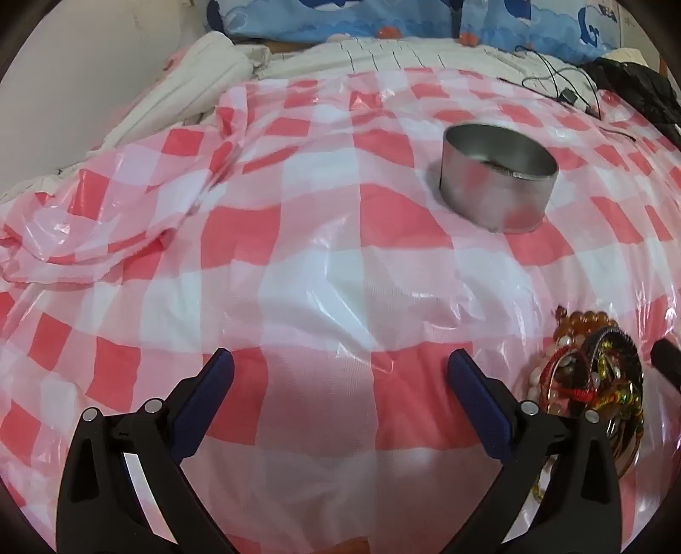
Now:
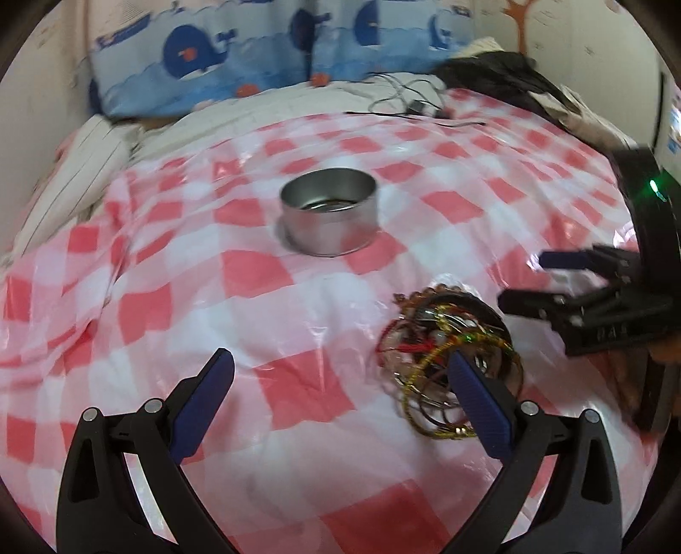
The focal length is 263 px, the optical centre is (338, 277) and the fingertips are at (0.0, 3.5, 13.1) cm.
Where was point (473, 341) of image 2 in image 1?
[625, 403]
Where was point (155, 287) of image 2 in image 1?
[260, 205]
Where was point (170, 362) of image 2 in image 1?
[259, 310]
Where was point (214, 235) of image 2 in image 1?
[352, 161]
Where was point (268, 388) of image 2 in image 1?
[383, 384]
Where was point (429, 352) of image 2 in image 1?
[592, 404]
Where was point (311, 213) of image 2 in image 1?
[483, 168]
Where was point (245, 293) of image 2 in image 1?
[385, 245]
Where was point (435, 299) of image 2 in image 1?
[607, 334]
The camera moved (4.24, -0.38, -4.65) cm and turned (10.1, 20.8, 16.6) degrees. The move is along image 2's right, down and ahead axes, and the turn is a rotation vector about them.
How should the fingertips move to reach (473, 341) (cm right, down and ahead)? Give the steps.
In image 1: (625, 403)
Lens distortion: too large to triangulate
Depth by eye ≈ 14.0 cm
Right of the camera ≈ 8.1 cm
Down from the camera ≈ 3.8 cm
From the fingertips = (right, down, depth) - fingertips = (8.1, 3.8, 14.0) - (0.0, 3.5, 13.1) = (8.1, 0.3, 0.9) cm
Between the fingers? no
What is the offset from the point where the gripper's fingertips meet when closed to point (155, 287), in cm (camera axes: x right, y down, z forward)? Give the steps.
In image 1: (260, 205)
Lens distortion: too large to triangulate
Depth by eye ≈ 19.8 cm
Right of the camera ≈ -16.8 cm
Down from the camera ≈ 0.8 cm
From the fingertips = (right, down, depth) - fingertips = (-16.8, 0.8, 19.8) - (0.0, 3.5, 13.1) = (-16.8, -2.7, 6.7) cm
Between the fingers? no
